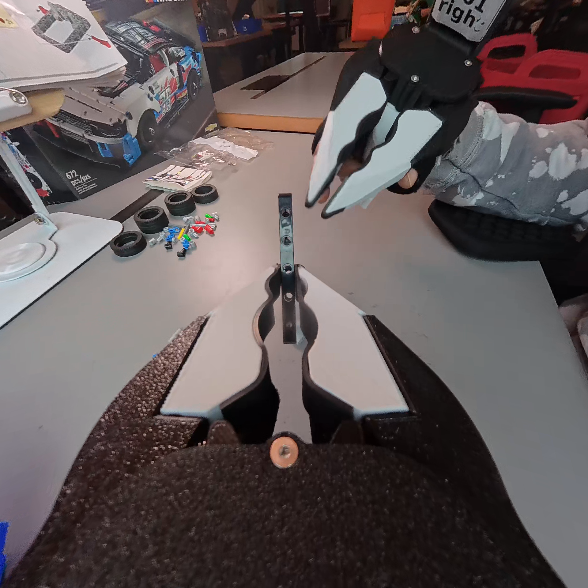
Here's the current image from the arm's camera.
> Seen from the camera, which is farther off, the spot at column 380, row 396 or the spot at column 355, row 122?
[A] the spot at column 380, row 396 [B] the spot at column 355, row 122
B
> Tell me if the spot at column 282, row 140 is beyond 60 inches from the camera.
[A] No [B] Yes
A
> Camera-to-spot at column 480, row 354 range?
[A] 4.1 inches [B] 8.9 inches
B
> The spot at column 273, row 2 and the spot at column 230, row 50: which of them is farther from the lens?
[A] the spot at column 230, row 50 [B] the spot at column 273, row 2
B
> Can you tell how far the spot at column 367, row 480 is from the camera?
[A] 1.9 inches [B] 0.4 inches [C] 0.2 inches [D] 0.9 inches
A
